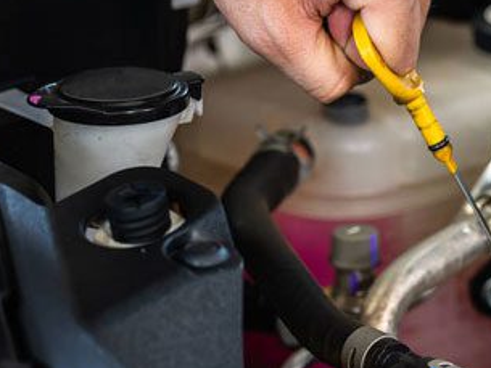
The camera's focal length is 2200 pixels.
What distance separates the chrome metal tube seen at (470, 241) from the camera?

100.7 centimeters

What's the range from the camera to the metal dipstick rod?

95.5 centimeters

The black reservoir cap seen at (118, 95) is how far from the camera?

89.0 centimeters

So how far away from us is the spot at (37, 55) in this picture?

99.8 centimeters

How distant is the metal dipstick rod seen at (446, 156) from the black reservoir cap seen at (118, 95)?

14.8 centimeters

